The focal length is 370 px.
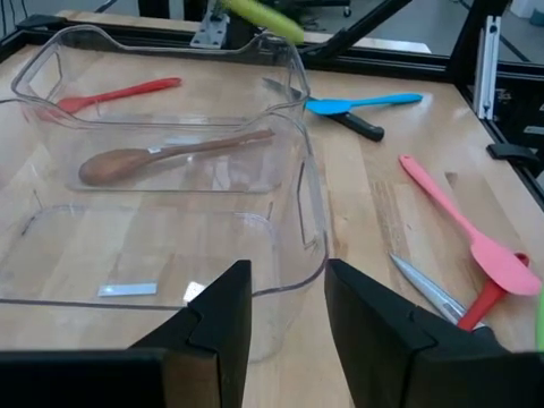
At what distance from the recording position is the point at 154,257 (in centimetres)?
30.8

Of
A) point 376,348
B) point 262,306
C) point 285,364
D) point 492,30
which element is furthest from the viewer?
point 492,30

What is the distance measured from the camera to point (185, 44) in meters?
0.618

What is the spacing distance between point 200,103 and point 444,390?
495 millimetres

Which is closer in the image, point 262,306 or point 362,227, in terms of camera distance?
point 262,306

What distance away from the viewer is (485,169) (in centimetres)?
44.8

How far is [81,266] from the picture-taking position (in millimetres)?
294

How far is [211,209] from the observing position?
356 mm

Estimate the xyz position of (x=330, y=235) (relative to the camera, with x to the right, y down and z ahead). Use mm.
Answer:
(54, 29, 346)

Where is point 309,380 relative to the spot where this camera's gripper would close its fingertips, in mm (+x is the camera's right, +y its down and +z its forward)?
(21, 99, 137)

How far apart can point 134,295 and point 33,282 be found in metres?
0.082

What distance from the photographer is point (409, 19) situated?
138.06 inches

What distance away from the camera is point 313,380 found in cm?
24.7

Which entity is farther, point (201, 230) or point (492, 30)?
point (492, 30)

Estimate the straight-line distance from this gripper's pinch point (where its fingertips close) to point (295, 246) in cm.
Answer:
22.3

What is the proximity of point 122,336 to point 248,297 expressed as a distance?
21.0 cm

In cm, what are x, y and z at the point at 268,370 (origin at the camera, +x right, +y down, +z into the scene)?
(-0.3, 11.3, 24.9)

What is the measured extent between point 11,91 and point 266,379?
1.666 ft

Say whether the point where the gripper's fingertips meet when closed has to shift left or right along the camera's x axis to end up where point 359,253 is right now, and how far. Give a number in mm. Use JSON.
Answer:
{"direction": "right", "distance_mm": 74}

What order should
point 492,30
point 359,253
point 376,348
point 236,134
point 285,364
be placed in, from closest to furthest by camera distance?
point 376,348 → point 285,364 → point 359,253 → point 236,134 → point 492,30

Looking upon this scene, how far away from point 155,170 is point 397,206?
0.256m

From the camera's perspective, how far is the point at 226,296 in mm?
79

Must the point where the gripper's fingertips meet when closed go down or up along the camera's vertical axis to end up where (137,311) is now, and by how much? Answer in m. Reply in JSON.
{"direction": "down", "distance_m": 0.061}

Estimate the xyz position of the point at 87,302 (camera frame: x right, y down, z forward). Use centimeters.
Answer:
(-14.1, 7.5, 27.2)

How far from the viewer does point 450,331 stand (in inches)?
2.57

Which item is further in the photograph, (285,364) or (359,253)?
(359,253)

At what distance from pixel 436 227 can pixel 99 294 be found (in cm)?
31.3
